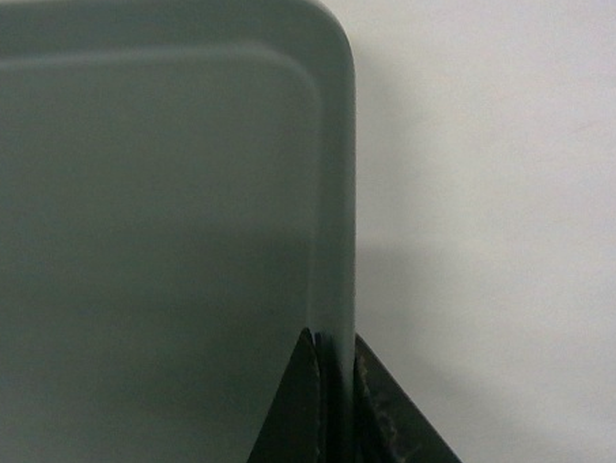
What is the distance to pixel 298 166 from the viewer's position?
0.425ft

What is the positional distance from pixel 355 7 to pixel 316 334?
0.399ft

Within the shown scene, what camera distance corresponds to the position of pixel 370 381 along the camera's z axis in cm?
8.3

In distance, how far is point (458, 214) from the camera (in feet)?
0.439

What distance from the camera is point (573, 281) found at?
0.123m

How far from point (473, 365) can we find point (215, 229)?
6.3 cm

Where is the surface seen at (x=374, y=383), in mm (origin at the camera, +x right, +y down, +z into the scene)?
(10, 23, 83)

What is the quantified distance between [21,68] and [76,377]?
108mm

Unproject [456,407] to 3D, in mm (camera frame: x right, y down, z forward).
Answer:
(30, 36, 111)

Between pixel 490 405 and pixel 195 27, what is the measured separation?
0.401 feet

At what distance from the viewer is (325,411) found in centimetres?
8.0

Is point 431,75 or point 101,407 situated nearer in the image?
point 101,407

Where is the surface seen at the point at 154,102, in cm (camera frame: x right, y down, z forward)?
(-4.2, -3.5, 14.4)

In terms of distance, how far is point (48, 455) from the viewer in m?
0.098

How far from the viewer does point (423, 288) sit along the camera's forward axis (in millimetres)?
124

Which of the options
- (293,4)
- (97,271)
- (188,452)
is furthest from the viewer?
(293,4)

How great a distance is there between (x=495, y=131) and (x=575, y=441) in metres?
0.078

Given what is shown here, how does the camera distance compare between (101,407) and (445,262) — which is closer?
(101,407)

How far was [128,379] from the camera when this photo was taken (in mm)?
105

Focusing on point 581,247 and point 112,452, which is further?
point 581,247

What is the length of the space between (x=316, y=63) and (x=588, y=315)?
0.088m

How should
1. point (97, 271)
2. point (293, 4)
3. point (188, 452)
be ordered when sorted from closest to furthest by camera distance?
point (188, 452)
point (97, 271)
point (293, 4)

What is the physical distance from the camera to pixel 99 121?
14.3cm
